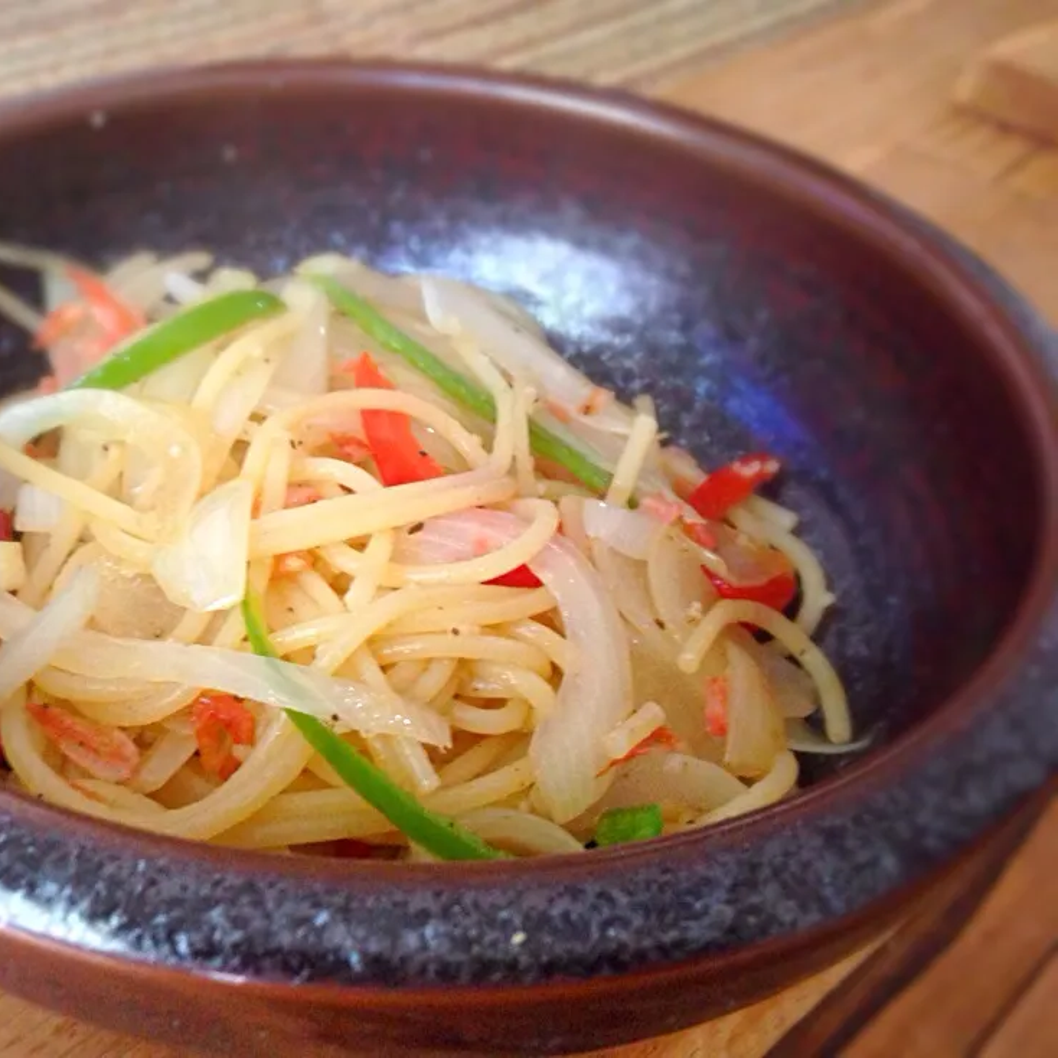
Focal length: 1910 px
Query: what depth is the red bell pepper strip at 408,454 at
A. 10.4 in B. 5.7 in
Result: A
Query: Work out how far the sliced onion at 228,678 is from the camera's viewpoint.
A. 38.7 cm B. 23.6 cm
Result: B
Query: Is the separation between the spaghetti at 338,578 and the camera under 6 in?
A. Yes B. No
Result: B
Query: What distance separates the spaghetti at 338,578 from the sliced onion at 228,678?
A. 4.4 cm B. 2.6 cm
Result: B
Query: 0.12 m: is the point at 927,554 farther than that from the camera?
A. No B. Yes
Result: B
